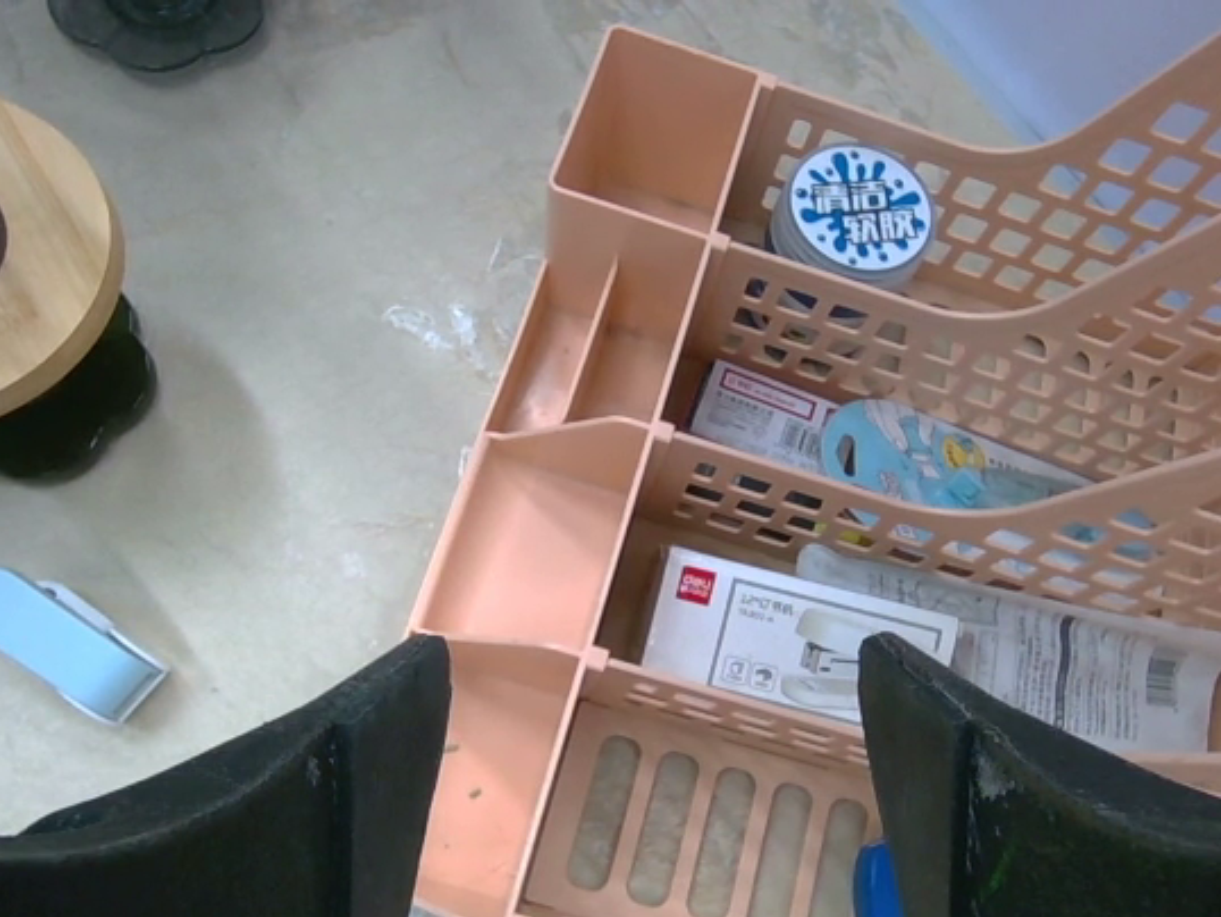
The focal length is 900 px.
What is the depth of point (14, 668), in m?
0.329
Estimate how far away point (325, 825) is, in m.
0.095
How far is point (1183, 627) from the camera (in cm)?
33.9
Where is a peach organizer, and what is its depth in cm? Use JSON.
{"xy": [1135, 300], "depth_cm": 29.5}
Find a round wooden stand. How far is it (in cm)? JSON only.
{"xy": [37, 368], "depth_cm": 26.8}
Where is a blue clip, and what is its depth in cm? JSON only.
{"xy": [41, 625], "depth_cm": 29.4}
